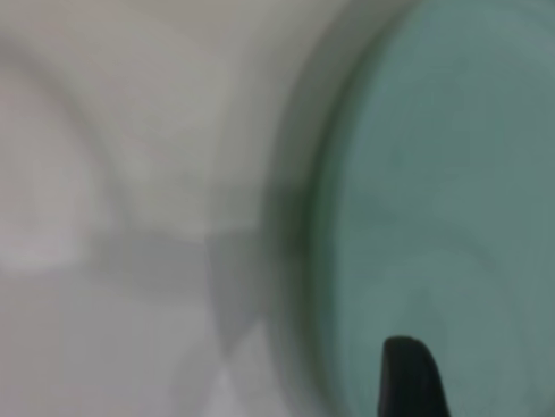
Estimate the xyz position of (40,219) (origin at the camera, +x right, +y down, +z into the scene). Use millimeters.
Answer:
(-53, 3, 158)

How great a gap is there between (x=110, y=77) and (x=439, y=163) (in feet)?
0.378

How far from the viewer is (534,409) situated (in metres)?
0.270

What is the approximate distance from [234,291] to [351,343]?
46 mm

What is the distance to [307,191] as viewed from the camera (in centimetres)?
20.5

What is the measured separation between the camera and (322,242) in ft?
0.684

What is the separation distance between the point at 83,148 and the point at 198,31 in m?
0.044

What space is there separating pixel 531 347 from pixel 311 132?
0.133 metres

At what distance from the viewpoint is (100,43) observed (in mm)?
165

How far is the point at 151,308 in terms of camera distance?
0.576 ft

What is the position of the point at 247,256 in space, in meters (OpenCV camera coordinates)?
(-0.008, 0.013, 0.193)

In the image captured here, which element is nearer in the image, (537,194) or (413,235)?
(413,235)

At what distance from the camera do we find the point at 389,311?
22.1 centimetres

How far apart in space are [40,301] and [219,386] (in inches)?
2.21

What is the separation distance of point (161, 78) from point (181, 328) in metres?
0.064

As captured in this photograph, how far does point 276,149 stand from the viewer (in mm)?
198

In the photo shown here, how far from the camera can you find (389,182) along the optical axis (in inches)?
8.64

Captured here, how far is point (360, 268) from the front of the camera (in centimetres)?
21.4

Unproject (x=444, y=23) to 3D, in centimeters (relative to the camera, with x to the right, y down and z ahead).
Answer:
(5.5, -6.1, 23.2)

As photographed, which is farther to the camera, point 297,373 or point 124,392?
point 297,373

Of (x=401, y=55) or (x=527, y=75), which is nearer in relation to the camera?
(x=401, y=55)

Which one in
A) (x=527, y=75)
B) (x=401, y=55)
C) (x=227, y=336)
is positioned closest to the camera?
(x=227, y=336)

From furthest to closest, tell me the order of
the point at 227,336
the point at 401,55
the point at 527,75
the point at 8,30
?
the point at 527,75 > the point at 401,55 > the point at 227,336 > the point at 8,30
